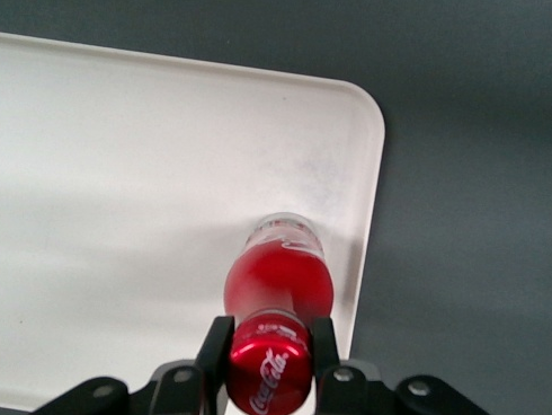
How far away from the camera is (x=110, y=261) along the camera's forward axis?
0.322 metres

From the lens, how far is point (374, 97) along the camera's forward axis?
299mm

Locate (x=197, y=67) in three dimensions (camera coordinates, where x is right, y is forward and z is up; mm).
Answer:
(-55, 303, 98)

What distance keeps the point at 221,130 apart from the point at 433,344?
21.9 cm

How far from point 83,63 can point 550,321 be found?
0.384 metres

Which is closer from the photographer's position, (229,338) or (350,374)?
(350,374)

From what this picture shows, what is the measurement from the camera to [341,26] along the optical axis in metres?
0.295

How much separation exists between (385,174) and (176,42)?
174mm

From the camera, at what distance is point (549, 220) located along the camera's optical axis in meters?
0.302

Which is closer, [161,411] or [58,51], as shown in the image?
[161,411]

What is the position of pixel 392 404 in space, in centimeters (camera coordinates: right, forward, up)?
(2.8, 10.5, -4.8)

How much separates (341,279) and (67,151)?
0.713ft

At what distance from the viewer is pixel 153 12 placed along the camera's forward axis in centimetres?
30.1

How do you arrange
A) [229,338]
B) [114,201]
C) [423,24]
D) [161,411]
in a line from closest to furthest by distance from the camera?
[161,411] → [229,338] → [423,24] → [114,201]

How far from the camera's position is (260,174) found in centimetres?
30.9

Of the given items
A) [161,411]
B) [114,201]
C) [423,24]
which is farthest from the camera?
[114,201]

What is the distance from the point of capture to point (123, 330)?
32.7cm

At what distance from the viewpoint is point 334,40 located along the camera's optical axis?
11.67 inches

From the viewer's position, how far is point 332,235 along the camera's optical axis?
0.310m

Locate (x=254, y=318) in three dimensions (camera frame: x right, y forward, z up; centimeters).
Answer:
(-0.7, 13.8, -3.5)

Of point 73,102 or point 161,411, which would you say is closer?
point 161,411

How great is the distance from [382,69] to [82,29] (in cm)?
21.2

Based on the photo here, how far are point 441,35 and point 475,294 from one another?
0.187 m
